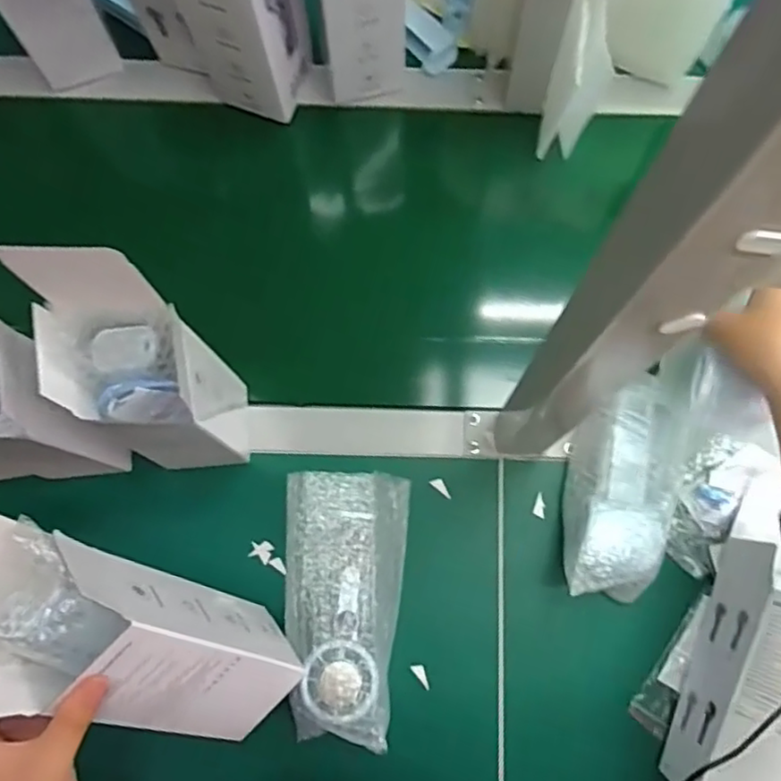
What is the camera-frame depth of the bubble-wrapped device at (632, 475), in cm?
52.4
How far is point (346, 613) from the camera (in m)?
0.468
